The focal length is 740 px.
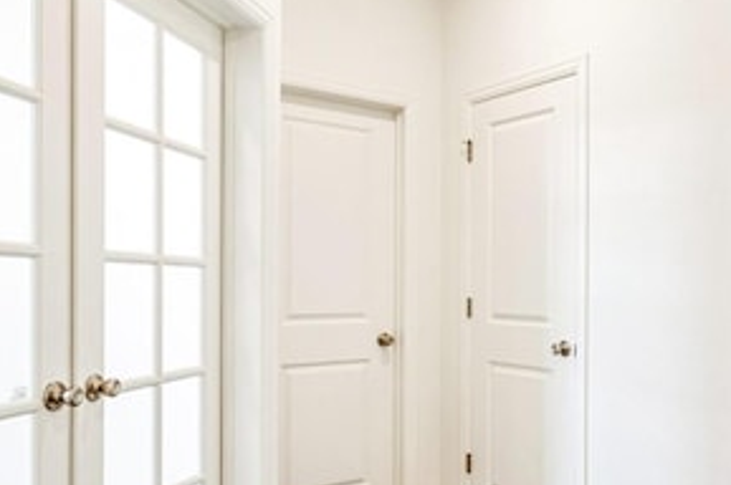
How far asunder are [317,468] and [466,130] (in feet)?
5.60

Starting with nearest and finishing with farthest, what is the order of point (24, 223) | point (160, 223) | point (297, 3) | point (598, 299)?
point (24, 223), point (160, 223), point (598, 299), point (297, 3)

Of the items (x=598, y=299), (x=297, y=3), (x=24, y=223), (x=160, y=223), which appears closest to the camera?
(x=24, y=223)

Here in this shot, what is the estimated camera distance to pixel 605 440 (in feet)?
8.94

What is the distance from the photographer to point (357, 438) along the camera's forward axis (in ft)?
11.6

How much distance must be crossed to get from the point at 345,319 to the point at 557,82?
1.44 m

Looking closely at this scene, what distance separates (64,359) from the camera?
1952mm

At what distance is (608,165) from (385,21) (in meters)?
1.39

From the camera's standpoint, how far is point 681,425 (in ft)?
7.89

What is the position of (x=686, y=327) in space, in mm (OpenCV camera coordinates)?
(1112, 294, 2404)

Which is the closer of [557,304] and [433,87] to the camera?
[557,304]

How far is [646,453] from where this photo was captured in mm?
2541

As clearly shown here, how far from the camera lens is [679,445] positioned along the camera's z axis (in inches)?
94.9

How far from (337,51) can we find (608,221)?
1.47m

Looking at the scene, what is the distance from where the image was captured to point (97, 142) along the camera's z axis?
208cm

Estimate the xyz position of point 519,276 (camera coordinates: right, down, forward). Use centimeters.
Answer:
(69, 15, 323)

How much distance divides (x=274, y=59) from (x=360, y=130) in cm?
94

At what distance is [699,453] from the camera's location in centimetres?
233

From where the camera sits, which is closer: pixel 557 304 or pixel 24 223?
pixel 24 223

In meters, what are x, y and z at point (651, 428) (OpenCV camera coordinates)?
(1.03, 0.68, 2.52)

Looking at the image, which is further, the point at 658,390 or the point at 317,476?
the point at 317,476

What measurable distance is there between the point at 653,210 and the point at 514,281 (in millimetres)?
846

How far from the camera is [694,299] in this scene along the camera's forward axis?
2380 millimetres
